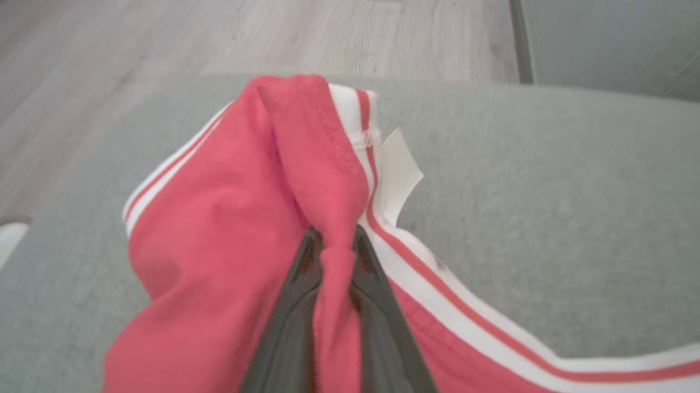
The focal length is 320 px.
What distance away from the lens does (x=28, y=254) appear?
140mm

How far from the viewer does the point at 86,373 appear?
0.112 metres

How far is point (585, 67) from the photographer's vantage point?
1.410 ft

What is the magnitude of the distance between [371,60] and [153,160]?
2.361 feet

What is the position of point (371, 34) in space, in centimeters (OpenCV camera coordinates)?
(5.6, -42.3, 84.4)

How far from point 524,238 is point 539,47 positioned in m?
0.616

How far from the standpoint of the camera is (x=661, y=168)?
138 millimetres

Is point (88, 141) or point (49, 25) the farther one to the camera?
point (49, 25)

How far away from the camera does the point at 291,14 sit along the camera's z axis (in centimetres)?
91.7

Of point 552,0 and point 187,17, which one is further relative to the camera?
point 187,17

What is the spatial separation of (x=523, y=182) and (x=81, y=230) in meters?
0.207

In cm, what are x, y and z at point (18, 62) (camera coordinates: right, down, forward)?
(-102.8, -42.2, 90.4)

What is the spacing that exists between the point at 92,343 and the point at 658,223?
229 millimetres

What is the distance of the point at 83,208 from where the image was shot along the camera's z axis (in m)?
0.152

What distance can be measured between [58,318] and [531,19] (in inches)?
32.48

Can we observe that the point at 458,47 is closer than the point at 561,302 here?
No

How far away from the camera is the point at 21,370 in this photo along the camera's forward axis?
11.3 cm

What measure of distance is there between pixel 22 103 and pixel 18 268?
40.81 inches

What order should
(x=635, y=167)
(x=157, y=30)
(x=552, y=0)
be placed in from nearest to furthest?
1. (x=635, y=167)
2. (x=552, y=0)
3. (x=157, y=30)

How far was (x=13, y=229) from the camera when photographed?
388mm

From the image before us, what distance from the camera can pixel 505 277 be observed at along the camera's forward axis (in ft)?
0.384

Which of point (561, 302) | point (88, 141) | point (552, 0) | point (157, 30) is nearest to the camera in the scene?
point (561, 302)

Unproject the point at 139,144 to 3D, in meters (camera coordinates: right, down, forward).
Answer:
(-0.119, -0.030, 0.174)
